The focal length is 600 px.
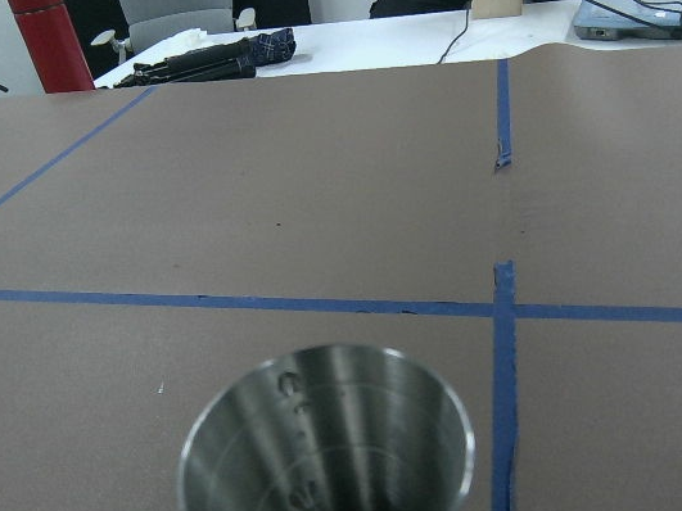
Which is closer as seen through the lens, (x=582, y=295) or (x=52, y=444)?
(x=52, y=444)

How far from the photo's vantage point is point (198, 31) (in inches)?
50.03

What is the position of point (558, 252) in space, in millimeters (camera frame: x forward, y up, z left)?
(329, 2, -119)

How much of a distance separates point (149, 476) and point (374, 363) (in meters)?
0.167

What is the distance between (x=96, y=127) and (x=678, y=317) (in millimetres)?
563

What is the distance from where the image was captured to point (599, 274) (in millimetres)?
309

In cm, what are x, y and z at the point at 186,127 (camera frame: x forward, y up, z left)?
(58.4, 12.5, 15.1)

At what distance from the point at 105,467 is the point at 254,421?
0.167m

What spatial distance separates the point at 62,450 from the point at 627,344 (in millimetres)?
254

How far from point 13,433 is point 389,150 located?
319 mm

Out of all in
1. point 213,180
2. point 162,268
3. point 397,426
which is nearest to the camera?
point 397,426

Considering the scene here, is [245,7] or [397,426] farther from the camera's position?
[245,7]

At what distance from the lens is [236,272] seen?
358 mm

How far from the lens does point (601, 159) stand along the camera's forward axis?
0.409 m

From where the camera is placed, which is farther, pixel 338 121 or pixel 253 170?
pixel 338 121

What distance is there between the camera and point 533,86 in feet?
1.768

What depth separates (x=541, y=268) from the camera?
0.320m

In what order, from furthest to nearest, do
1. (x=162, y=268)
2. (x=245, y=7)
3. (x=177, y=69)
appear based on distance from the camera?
1. (x=245, y=7)
2. (x=177, y=69)
3. (x=162, y=268)

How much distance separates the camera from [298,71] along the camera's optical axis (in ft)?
3.407

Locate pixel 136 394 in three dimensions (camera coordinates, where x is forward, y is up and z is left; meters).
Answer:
(0.285, -0.067, 0.098)

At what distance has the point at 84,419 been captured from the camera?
27.6cm

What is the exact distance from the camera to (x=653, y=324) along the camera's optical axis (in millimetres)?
274

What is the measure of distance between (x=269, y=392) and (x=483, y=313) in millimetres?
198
